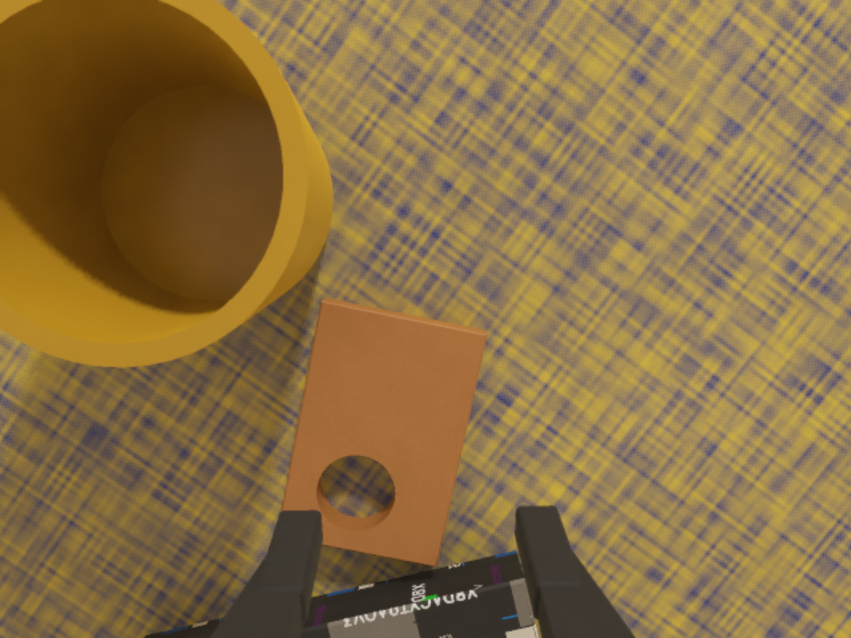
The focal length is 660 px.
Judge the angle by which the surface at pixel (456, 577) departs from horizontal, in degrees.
90

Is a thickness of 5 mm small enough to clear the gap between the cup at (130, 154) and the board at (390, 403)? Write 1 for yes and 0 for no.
1

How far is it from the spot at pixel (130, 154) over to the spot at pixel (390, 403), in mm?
95

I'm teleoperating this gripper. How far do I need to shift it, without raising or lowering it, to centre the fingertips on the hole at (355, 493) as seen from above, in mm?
23

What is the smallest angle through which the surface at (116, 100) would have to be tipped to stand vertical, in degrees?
4

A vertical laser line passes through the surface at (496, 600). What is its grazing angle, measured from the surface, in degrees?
90

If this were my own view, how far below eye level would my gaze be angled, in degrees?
84

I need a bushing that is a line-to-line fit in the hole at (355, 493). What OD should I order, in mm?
22

